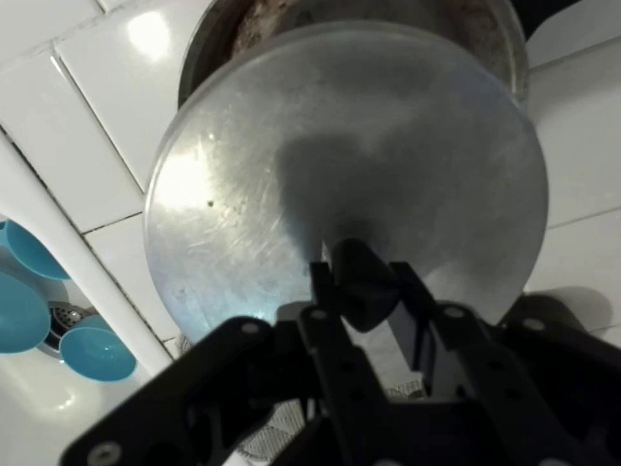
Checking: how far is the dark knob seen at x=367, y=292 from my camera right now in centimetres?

15

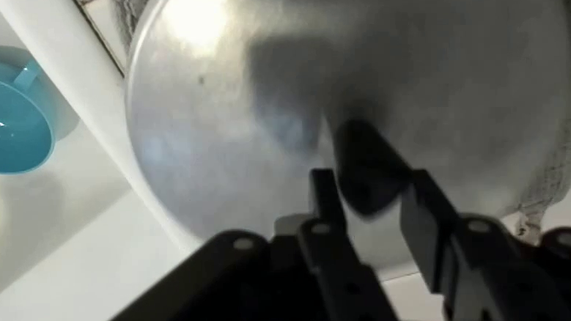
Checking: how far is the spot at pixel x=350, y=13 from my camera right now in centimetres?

17

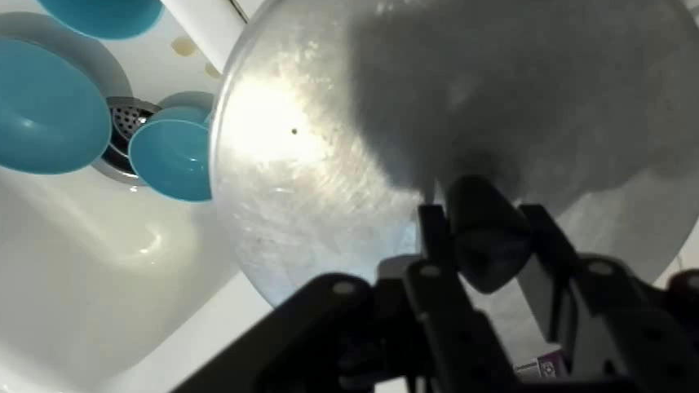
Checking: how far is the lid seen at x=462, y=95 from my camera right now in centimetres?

16

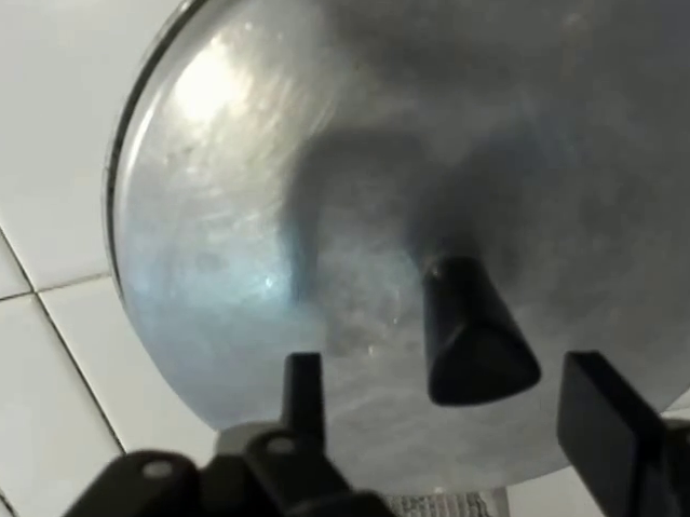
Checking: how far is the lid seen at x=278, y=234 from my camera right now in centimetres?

17

